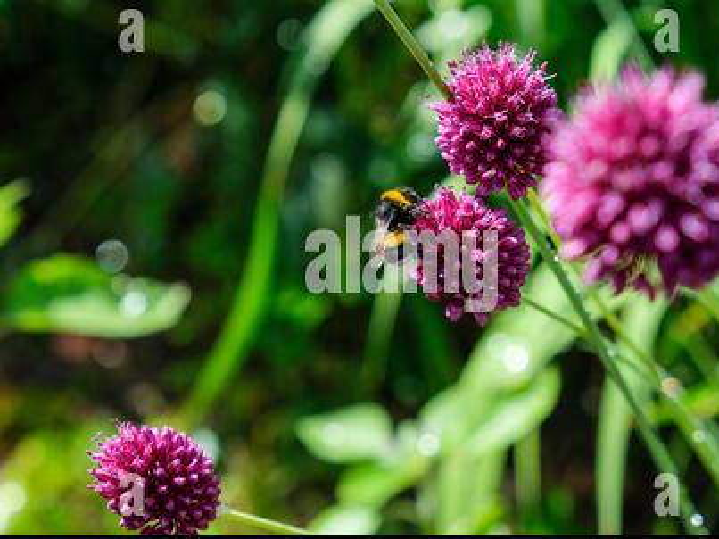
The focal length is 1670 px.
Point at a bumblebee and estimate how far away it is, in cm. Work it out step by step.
Pixel: (395, 218)
Edge pixels: (379, 252), (409, 188)
Size in pixels = √((409 − 379)² + (252 − 188)²) = 71 px
Real size ≈ 1.3 cm
Depth = focal length × real size ÷ size in pixels = 1670 × 1.3 ÷ 71 = 30.6 cm
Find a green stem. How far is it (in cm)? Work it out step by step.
Pixel: (607, 361)
Edge pixels: (514, 200), (700, 532)
Size in pixels = √((700 − 514)² + (532 − 200)²) = 381 px
Real size ≈ 7.5 cm
Depth = focal length × real size ÷ size in pixels = 1670 × 7.5 ÷ 381 = 32.9 cm
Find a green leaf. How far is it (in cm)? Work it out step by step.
Pixel: (348, 434)
Edge pixels: (298, 436), (391, 432)
Size in pixels = √((391 − 298)² + (436 − 432)²) = 93 px
Real size ≈ 2.8 cm
Depth = focal length × real size ÷ size in pixels = 1670 × 2.8 ÷ 93 = 50.3 cm
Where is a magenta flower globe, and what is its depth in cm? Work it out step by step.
Pixel: (650, 184)
Edge pixels: (627, 70), (673, 293)
Size in pixels = √((673 − 627)² + (293 − 70)²) = 228 px
Real size ≈ 3.5 cm
Depth = focal length × real size ÷ size in pixels = 1670 × 3.5 ÷ 228 = 25.6 cm
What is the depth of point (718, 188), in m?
0.25
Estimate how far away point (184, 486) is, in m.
0.30
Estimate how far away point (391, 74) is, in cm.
58.0
